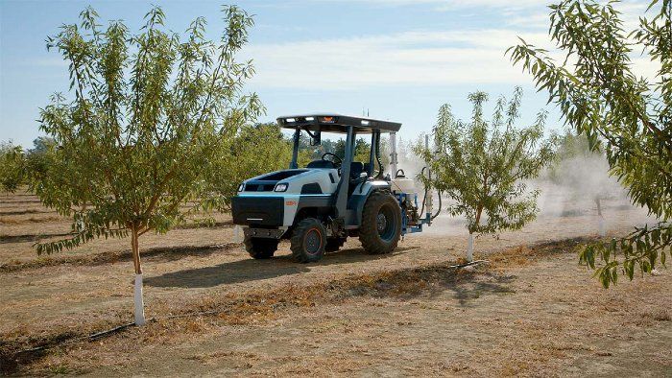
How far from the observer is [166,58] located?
8562mm

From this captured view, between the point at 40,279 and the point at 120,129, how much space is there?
240 inches

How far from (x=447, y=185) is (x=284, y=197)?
3.91 meters

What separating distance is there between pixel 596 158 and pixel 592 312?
23053 millimetres

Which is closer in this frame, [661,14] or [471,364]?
[661,14]

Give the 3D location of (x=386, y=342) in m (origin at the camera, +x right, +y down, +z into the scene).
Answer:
(0.63, 1.91, 7.77)

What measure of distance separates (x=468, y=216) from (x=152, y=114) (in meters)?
8.25

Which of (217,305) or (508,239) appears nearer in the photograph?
(217,305)

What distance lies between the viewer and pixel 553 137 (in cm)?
1415

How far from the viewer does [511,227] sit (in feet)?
46.8

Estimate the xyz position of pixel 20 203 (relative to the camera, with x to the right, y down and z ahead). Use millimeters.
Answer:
(-21849, 1031, 43156)

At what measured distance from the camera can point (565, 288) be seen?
444 inches

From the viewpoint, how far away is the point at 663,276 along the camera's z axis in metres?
12.2

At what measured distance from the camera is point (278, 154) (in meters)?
26.6

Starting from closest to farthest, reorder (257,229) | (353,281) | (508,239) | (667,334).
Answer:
(667,334) → (353,281) → (257,229) → (508,239)

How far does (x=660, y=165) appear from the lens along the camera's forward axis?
504cm

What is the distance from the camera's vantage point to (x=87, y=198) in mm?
8141

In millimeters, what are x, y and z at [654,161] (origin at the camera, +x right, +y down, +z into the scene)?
(2527, -217, 4945)

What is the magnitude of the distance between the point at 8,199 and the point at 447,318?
1958 inches

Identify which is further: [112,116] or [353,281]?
[353,281]

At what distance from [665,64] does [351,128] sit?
9.99m

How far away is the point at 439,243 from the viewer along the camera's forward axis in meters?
19.0

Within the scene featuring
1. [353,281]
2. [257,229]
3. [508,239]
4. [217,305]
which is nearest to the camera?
[217,305]
